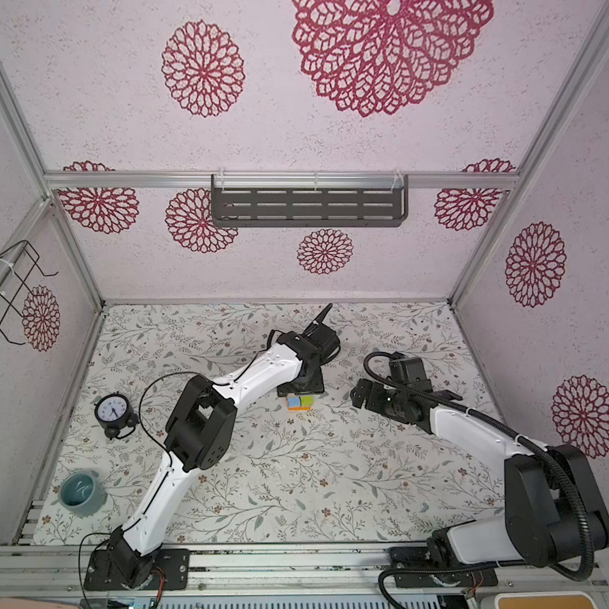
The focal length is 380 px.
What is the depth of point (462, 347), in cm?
112.9
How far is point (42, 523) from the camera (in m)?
0.815
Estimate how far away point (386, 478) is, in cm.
87.6
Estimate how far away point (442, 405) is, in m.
0.633
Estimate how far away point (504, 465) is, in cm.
47.0
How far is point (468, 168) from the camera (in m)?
0.952
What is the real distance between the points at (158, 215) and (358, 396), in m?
0.715
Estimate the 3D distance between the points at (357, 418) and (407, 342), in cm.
31.9
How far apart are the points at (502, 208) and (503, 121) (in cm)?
22.8
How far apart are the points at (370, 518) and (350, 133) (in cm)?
87.2
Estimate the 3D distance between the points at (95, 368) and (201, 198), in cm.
56.1
